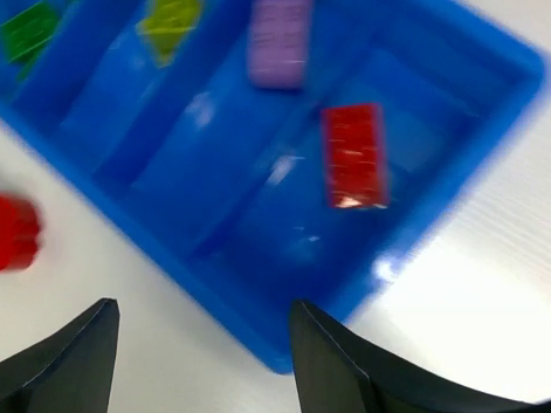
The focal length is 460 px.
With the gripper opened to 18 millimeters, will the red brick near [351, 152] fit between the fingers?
no
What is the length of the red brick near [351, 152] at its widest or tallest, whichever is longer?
64 millimeters
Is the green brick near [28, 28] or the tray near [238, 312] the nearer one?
the tray
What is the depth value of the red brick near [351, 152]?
286 millimeters
